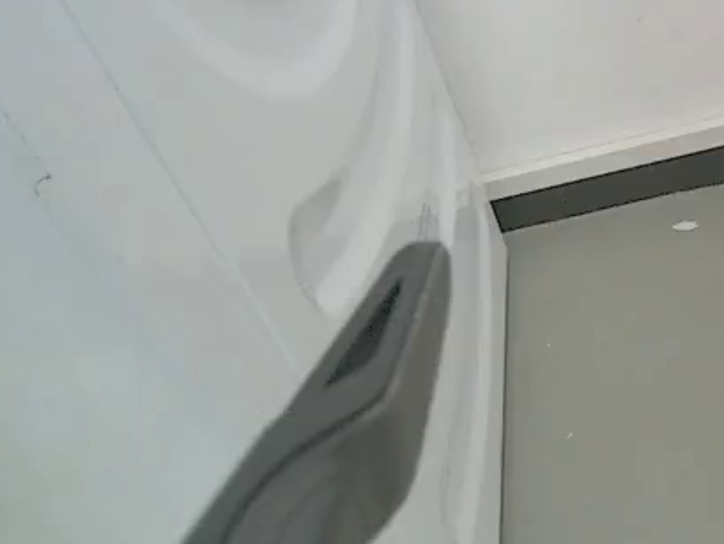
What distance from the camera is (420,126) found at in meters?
0.66

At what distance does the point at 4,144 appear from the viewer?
0.851 ft

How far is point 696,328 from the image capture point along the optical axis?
27.03 inches

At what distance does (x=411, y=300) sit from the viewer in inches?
4.02

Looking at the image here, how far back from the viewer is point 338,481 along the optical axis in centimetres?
8.3

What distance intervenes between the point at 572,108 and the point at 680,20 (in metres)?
0.13

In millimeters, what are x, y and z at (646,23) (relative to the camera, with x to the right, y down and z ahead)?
(245, -220, 725)

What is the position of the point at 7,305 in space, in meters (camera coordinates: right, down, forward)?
(-0.102, 0.009, 0.296)

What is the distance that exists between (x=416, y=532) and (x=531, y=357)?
326mm

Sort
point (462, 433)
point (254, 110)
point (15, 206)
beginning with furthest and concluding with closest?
point (462, 433), point (254, 110), point (15, 206)

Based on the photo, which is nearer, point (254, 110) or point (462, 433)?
point (254, 110)

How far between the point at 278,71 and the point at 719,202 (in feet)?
1.72

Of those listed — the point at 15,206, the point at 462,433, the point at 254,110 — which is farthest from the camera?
the point at 462,433

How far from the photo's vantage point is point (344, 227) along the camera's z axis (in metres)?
0.47

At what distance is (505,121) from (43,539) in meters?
0.56

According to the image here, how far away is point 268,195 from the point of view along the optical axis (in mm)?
389

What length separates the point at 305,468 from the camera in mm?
83

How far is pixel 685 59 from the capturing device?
29.07 inches

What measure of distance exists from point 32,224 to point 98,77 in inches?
2.06

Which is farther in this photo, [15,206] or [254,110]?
[254,110]

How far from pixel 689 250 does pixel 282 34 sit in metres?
0.47

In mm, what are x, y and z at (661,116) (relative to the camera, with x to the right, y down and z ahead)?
(276, -147, 777)
